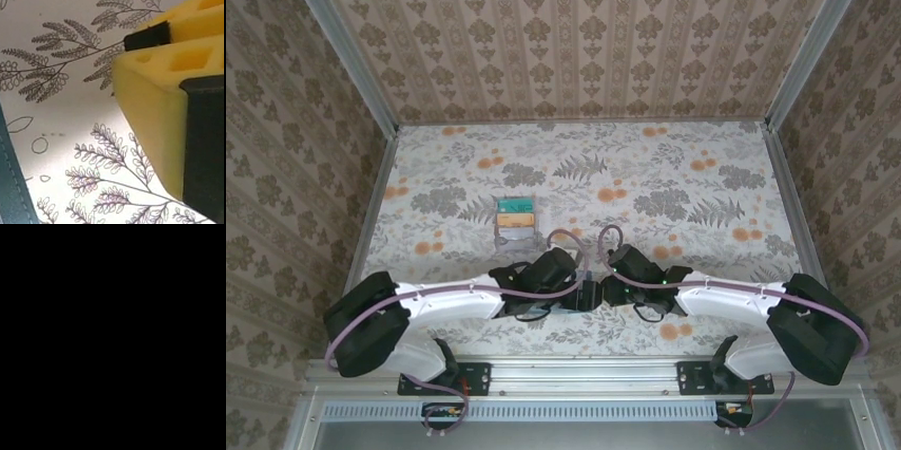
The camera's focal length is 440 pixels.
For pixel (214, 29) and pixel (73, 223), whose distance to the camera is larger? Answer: pixel (73, 223)
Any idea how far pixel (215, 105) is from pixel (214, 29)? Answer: 39mm
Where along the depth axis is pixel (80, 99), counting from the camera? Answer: 164mm
